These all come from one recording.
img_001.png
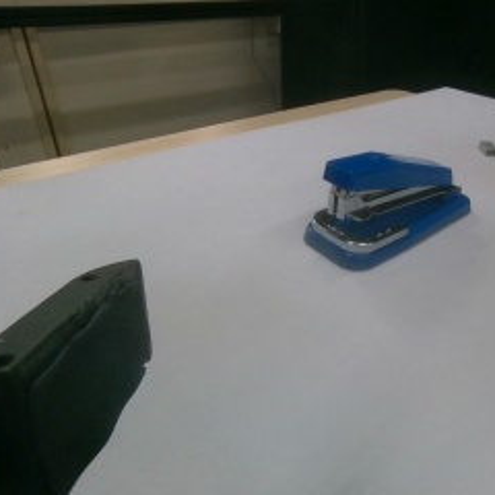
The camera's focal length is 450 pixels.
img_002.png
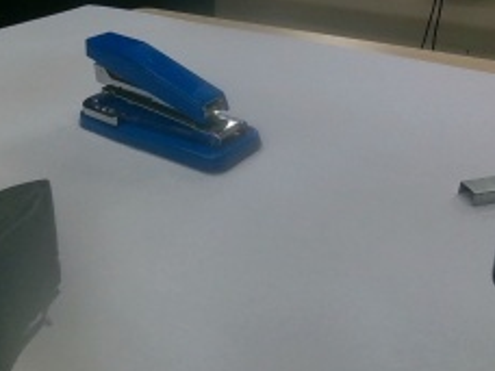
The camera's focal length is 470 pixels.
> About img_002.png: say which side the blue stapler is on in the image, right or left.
Left.
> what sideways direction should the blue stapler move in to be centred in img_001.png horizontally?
Left.
